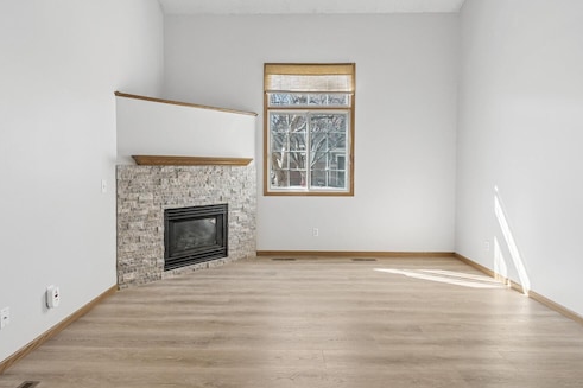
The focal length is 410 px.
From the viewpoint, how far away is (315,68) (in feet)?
18.8

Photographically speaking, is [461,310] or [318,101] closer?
[461,310]

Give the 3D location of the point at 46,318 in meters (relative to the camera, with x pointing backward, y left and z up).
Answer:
(-2.95, 1.75, -0.89)

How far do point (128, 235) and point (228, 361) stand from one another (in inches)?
86.1

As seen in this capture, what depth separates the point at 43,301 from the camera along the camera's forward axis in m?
2.91

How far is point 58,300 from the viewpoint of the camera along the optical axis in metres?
3.08

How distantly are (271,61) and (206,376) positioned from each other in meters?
4.43

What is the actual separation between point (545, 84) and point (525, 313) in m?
2.09

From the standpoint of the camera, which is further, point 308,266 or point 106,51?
point 308,266

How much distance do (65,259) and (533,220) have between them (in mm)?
4198

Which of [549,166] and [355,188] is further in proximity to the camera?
[355,188]

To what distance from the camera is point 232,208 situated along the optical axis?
18.2 feet

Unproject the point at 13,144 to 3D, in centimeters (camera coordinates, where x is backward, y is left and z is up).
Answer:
(-249, 171, 31)

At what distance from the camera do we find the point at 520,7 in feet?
13.9

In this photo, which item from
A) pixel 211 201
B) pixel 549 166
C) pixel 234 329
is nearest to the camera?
pixel 234 329

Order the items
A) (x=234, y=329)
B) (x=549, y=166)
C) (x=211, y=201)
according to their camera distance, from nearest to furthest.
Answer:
(x=234, y=329) → (x=549, y=166) → (x=211, y=201)

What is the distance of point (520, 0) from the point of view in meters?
4.22

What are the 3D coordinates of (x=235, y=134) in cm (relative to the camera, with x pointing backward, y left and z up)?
(-545, 75, 79)

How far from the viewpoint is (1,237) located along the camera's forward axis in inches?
95.1

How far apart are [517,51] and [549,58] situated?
559 millimetres

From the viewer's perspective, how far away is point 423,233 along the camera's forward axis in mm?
5957

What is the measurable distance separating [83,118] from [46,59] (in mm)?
659

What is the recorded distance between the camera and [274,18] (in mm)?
5721
